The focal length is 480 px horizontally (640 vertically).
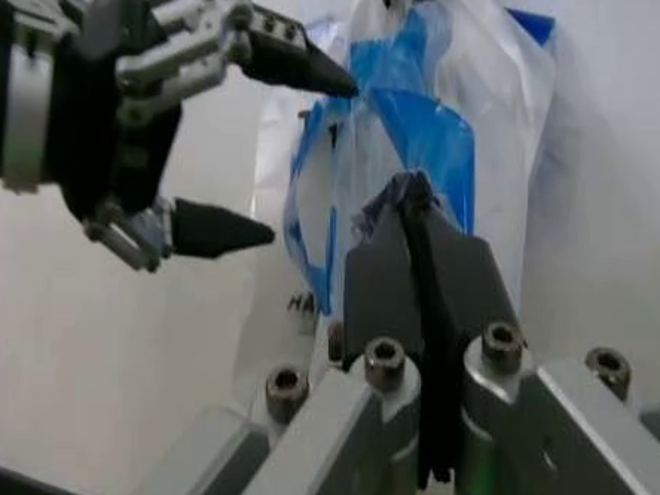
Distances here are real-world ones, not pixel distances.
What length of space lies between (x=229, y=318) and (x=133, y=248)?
381mm

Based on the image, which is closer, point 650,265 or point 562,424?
point 562,424

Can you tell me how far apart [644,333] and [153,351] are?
57.0 cm

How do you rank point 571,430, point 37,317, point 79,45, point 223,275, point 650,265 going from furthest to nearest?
point 37,317 → point 223,275 → point 650,265 → point 79,45 → point 571,430

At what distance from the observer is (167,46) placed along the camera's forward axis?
186mm

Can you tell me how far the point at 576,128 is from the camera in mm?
428

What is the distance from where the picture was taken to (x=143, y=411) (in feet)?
2.215

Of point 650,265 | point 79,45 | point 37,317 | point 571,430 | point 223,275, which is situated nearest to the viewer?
point 571,430

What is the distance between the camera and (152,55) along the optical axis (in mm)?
184

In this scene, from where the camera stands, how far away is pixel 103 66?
0.184 m

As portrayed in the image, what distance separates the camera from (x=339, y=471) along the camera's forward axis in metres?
0.069

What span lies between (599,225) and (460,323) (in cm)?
40.3

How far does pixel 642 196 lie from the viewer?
16.32 inches

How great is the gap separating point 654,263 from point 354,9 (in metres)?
0.328

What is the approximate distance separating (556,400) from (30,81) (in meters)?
0.195

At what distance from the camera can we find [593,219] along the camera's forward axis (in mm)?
432

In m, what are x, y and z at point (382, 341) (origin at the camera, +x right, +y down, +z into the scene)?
(0.010, 0.013, 0.090)

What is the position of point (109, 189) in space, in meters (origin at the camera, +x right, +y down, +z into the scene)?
(-0.094, -0.019, 0.209)

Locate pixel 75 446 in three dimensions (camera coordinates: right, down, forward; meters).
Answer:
(-0.375, 0.219, 0.737)

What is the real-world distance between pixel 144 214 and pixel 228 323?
0.386 m

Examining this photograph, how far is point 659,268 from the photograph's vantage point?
417mm

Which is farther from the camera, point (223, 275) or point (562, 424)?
point (223, 275)
